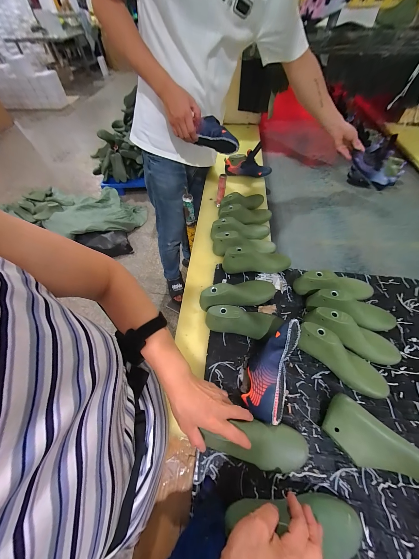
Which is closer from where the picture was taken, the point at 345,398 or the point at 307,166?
the point at 345,398

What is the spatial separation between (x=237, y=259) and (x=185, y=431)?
402 mm

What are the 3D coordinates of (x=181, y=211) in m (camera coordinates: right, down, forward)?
(-0.123, -0.304, 0.903)

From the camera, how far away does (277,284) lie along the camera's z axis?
593 mm

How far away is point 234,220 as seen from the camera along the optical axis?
652 mm

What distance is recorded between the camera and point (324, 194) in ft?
3.168

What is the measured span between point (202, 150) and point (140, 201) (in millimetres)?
1470

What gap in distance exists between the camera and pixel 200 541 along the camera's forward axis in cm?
30.7

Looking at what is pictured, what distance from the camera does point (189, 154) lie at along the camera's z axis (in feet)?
2.473

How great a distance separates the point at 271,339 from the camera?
42.9 centimetres

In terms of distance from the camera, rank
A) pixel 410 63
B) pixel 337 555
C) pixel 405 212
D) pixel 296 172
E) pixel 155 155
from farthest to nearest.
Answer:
pixel 410 63 > pixel 296 172 > pixel 405 212 > pixel 155 155 > pixel 337 555

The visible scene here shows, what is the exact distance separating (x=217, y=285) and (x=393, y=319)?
1.444 ft

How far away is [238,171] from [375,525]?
1.094 m

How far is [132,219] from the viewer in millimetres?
1803

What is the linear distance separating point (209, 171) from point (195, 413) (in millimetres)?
958

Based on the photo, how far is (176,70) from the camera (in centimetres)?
62.0

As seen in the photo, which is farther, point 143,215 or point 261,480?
point 143,215

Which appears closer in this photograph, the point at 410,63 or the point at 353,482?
the point at 353,482

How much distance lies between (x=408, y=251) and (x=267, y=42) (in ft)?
3.021

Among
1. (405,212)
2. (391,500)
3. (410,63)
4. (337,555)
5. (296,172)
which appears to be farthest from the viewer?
(410,63)

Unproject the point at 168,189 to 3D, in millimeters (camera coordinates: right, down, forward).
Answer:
(-169, -370, 836)

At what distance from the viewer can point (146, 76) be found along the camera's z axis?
0.630 m

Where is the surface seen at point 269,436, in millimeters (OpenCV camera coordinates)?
(105, 277, 358)
